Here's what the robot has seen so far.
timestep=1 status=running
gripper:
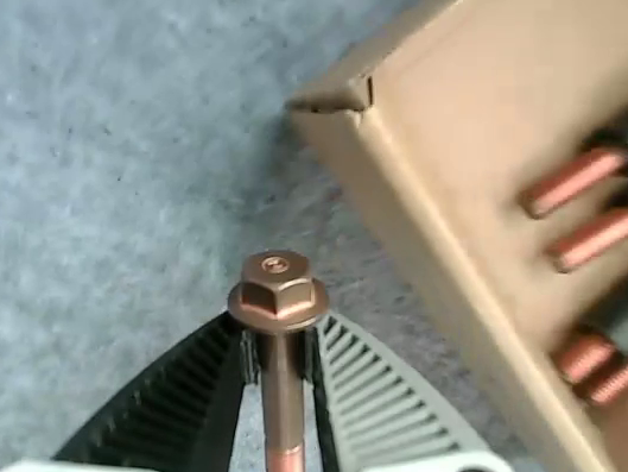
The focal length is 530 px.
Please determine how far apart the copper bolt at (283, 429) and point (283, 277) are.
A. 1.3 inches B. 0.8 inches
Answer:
A
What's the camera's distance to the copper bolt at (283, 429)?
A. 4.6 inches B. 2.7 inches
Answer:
A
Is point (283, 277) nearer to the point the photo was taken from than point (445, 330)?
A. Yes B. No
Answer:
A
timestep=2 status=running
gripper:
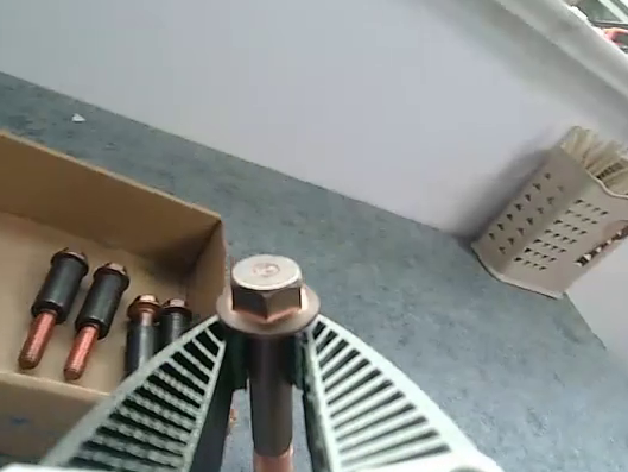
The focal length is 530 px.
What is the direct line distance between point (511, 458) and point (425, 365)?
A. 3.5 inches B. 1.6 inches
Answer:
A
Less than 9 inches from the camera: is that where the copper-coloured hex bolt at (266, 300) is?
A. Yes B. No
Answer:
A
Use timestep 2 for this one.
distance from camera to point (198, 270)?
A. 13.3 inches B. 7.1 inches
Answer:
A
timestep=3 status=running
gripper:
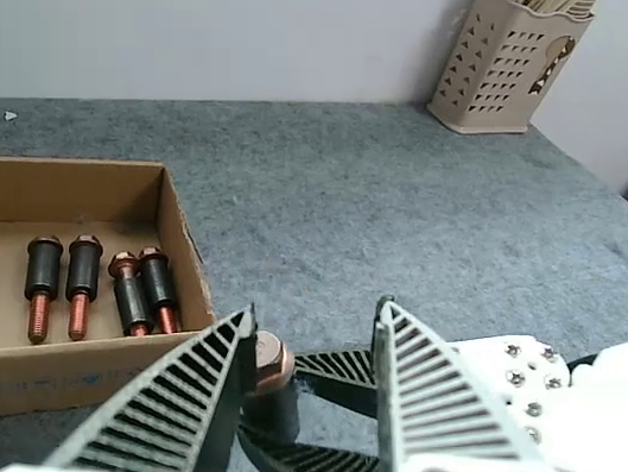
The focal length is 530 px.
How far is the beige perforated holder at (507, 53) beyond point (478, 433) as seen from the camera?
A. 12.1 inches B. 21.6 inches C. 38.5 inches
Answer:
B
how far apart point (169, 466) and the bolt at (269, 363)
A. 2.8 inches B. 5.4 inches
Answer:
A
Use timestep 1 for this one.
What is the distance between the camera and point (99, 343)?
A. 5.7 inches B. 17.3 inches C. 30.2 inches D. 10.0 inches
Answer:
A
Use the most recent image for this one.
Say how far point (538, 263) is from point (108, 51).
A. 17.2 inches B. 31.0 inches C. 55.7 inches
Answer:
A
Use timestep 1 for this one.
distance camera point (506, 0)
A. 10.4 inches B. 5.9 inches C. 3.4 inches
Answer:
B
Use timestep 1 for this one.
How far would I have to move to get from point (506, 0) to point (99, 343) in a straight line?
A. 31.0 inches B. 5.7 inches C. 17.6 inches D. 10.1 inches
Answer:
B
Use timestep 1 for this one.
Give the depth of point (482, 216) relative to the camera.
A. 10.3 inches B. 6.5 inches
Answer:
B
